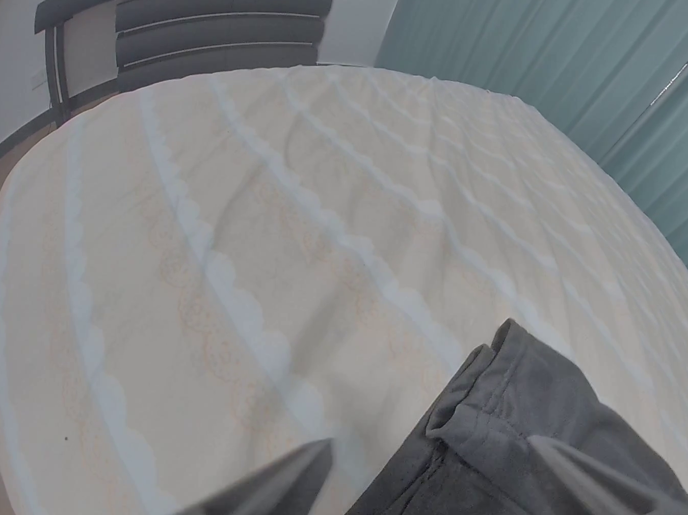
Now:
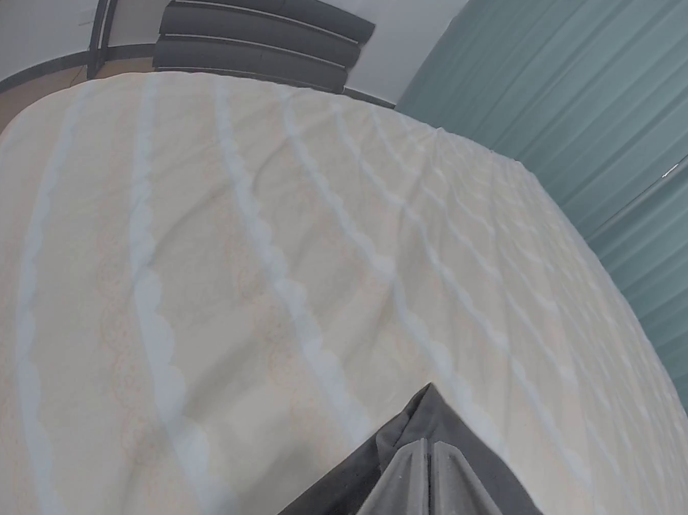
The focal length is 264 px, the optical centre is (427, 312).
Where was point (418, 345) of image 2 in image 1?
[481, 274]
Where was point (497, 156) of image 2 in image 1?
[493, 96]
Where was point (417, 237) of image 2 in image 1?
[449, 181]
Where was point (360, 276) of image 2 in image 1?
[412, 221]
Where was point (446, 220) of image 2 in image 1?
[469, 162]
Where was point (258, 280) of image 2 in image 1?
[323, 240]
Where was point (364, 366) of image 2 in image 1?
[441, 298]
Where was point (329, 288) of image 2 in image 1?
[389, 235]
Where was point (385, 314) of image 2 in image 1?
[445, 251]
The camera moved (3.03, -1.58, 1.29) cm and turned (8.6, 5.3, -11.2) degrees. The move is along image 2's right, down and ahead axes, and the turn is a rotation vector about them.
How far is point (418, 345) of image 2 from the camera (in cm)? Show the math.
Match in image 1: (481, 274)
Lens distortion: small
Without the rotation = (481, 274) rotated by (-8.6, -5.3, 11.2) degrees = (458, 323)
Parallax in x = 458 - 418 = 40 px
Pixels from centre = 458 - 427 = 31 px
Depth = (focal length * move right - pixels from centre * move ahead) / parallax = (264 * 3.03 - 31 * 1.29) / 40 = (799.92 - 39.99) / 40 = 759.93 / 40 = 19.0 cm
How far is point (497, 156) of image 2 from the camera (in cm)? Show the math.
Match in image 1: (493, 96)
Lens distortion: too large to triangulate
Depth by eye ≈ 75.5 cm
